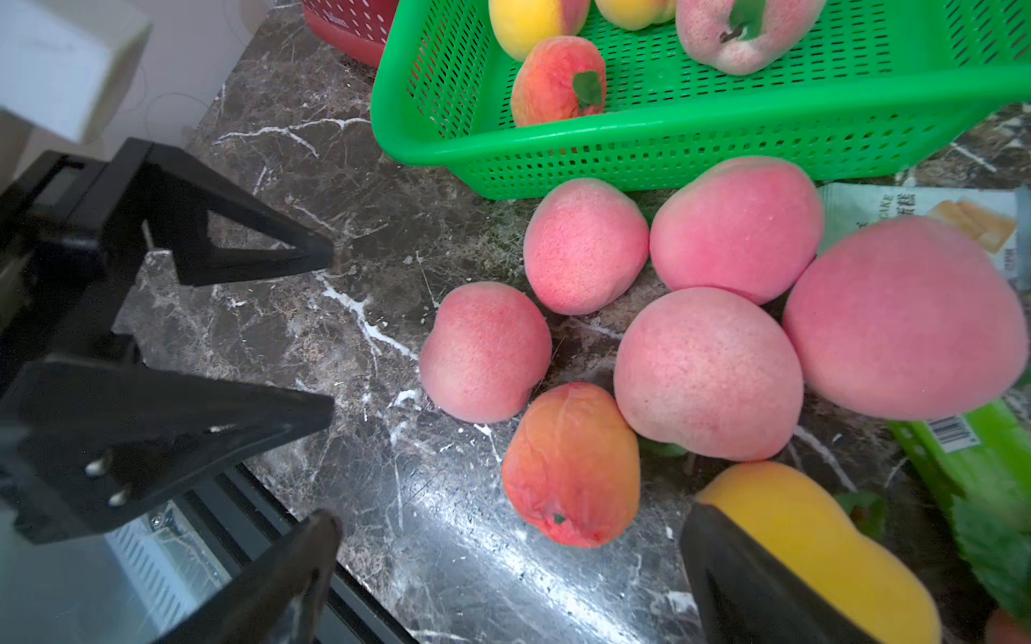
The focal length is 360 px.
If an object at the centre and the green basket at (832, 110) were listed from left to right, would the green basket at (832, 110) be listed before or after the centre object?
After.

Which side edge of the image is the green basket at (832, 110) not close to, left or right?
Left.

